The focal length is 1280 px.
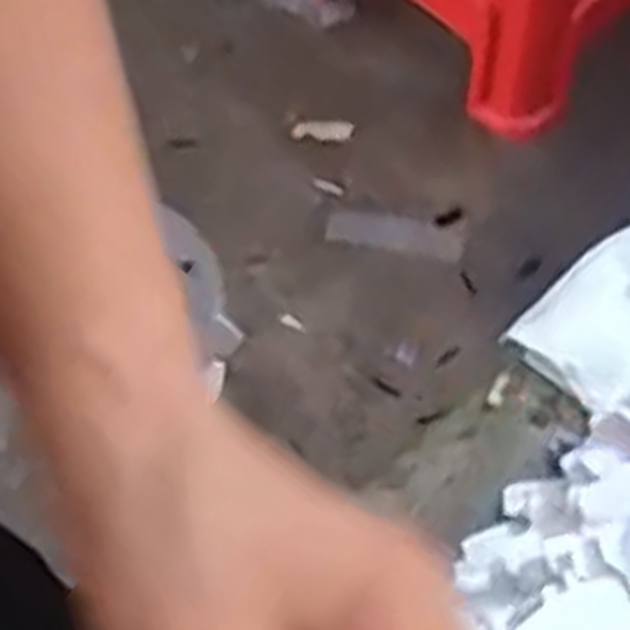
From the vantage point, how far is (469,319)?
1.405 metres

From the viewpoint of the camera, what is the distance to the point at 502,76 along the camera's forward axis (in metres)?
1.449

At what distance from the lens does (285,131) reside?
1.536 meters

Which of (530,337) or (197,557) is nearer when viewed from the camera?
(197,557)

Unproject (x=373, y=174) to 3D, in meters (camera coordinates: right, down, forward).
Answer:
(0.068, -0.164, 1.484)

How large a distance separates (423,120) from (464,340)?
0.286 m

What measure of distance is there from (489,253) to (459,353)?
12.9 centimetres

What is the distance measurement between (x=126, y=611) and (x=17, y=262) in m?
0.087

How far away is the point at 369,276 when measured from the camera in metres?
1.447

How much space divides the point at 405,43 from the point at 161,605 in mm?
1352

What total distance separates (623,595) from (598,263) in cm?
18.7

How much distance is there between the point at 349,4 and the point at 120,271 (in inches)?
52.56

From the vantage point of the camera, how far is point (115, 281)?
0.305 m

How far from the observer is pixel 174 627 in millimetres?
268

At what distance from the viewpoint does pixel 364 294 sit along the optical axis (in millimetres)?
1441

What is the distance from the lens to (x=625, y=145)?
1755mm

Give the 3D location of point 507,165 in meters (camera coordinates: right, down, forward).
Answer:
(0.224, -0.174, 1.479)

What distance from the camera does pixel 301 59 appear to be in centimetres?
160.0

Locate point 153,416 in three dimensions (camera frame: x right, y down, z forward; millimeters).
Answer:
(-36, 22, 290)
